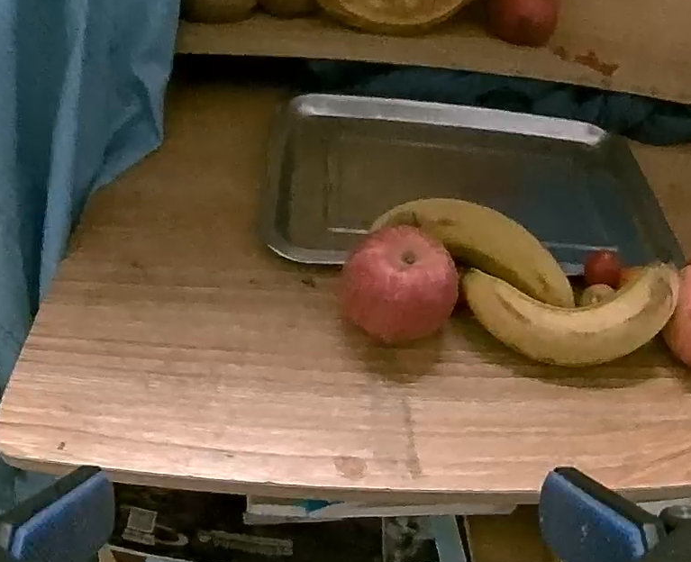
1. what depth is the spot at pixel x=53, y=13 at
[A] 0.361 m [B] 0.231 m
A
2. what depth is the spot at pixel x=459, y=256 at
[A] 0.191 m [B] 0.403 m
B
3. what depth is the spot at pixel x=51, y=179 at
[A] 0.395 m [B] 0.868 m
A
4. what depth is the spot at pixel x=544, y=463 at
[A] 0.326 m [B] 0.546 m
A
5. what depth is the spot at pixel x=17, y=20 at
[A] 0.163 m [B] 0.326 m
B
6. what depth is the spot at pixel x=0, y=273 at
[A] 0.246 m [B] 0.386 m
B
